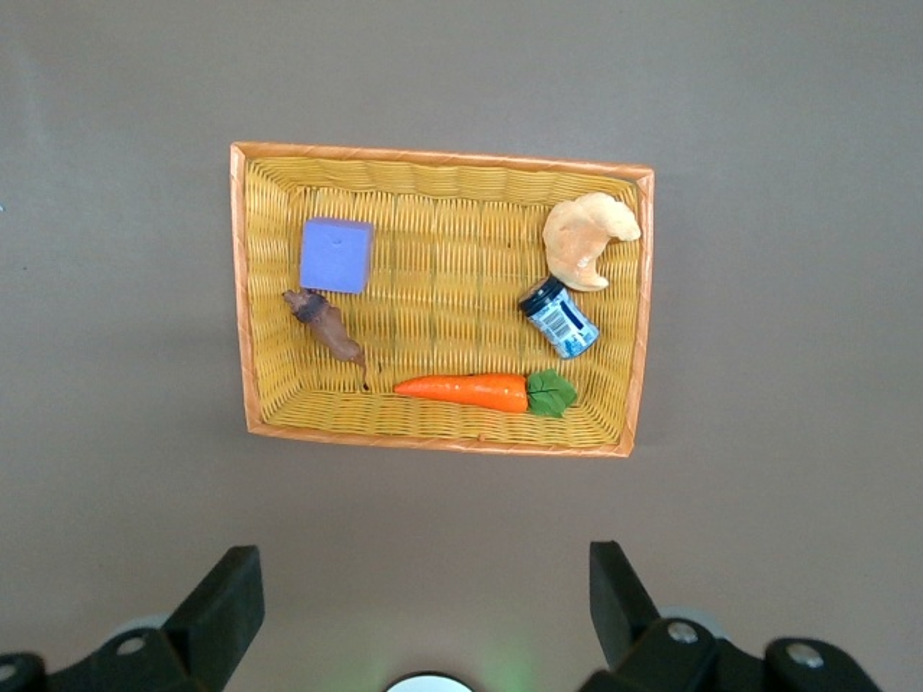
[request] Which item is narrower across in real life, the yellow wicker tray at (456, 216) or the purple cube at (335, 244)?
(A) the yellow wicker tray
(B) the purple cube
[reply] (B) the purple cube
[request] What is the camera-frame offset (left/right, up/down, forward/back) of the yellow wicker tray at (456, 216) relative to the purple cube at (335, 244)?
(A) left 0.11 meters, then down 0.04 meters, then forward 0.05 meters
(B) right 0.11 meters, then up 0.04 meters, then forward 0.05 meters
(C) right 0.11 meters, then down 0.04 meters, then forward 0.05 meters
(D) left 0.11 meters, then up 0.04 meters, then forward 0.05 meters
[reply] (B) right 0.11 meters, then up 0.04 meters, then forward 0.05 meters
